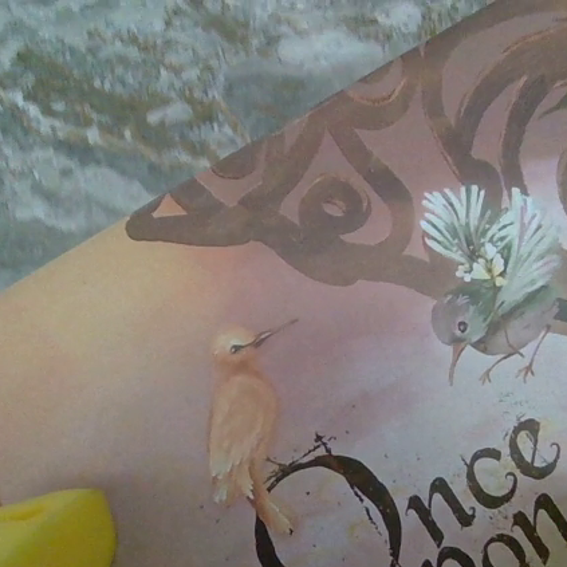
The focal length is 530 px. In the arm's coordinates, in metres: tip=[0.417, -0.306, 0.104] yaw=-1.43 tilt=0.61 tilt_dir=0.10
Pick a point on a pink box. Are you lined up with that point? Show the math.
Pink box: pixel (97, 402)
Going straight down, the gripper lands at: (338, 520)
Gap right in the picture: about -0.045 m
Gap up in the picture: about 0.020 m
Picture right, in the arm's axes = (cos(yaw), sin(yaw)) = (cos(-1.43), sin(-1.43)) = (0.140, -0.990)
Picture up, in the arm's axes = (-sin(yaw), cos(yaw)) = (0.990, 0.140)
Move = gap right * picture right + gap up * picture up = -0.045 * (0.140, -0.990) + 0.020 * (0.990, 0.140) = (0.014, 0.047) m
New position = tip + move = (0.417, -0.306) + (0.014, 0.047) = (0.431, -0.259) m
Length of the move = sqrt(0.014^2 + 0.047^2) = 0.049 m
Lined up (within 0.02 m)? 0.049 >= 0.02, so no
